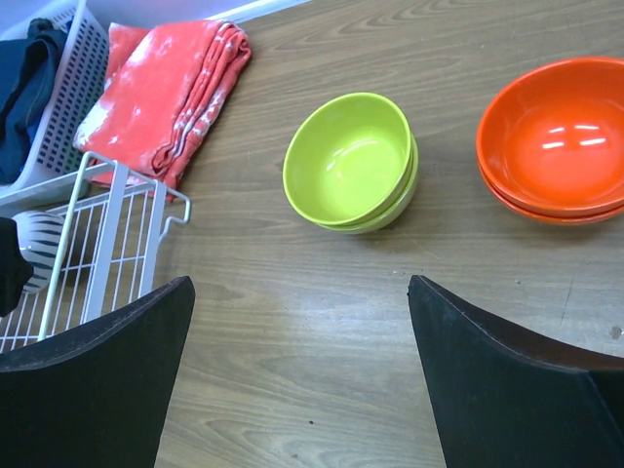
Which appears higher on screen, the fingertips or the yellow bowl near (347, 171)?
the yellow bowl near (347, 171)

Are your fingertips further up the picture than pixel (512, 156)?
no

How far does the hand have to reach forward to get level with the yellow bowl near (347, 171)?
18.9 cm

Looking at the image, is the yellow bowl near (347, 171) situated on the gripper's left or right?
right

